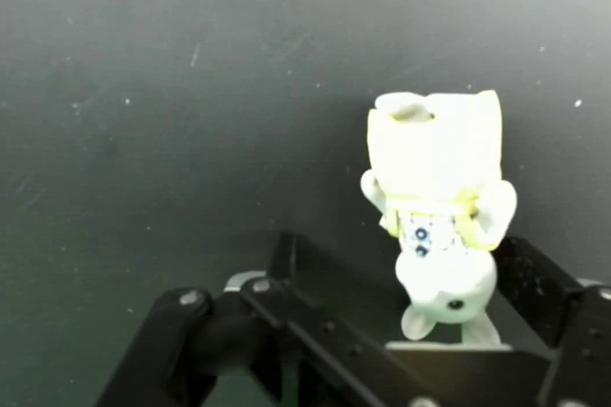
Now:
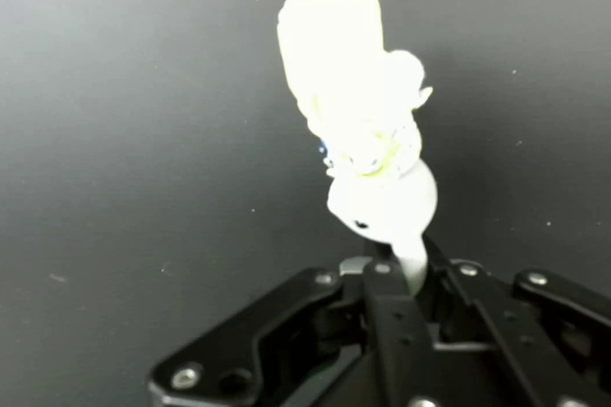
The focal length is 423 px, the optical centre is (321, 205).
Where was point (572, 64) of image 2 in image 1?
out of view
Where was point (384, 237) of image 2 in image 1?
moved
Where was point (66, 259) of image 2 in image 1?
out of view
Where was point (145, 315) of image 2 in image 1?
out of view
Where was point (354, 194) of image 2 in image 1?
moved
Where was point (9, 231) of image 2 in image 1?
out of view
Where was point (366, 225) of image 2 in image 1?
moved
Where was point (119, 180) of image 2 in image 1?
out of view
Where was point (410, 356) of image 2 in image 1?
on the gripper
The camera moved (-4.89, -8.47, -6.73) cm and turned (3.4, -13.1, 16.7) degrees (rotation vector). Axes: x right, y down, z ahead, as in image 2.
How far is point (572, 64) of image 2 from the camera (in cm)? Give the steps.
In image 1: out of view, so can't triangulate
Estimated depth ≈ 16.6 cm
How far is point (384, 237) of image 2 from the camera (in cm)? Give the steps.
In image 1: it moved, so can't triangulate
Estimated depth ≈ 13.6 cm
